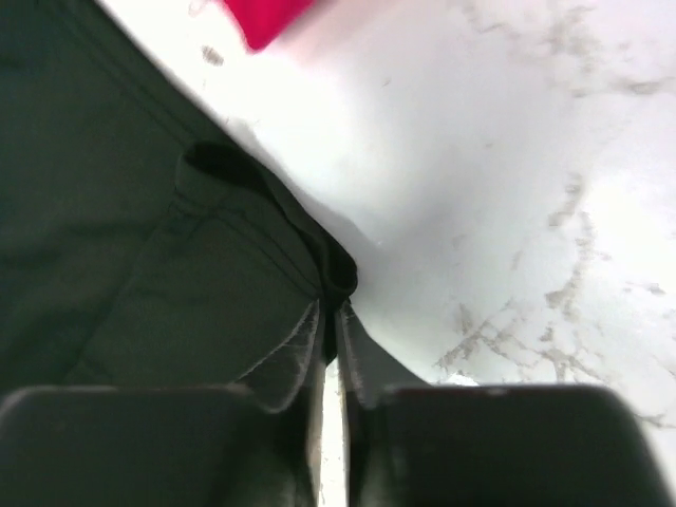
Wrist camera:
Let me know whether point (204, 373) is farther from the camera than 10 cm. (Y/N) Y
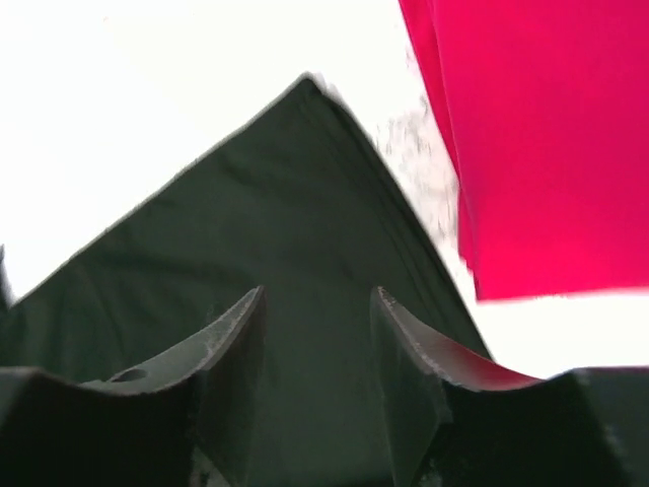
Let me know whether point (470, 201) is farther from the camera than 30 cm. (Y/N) N
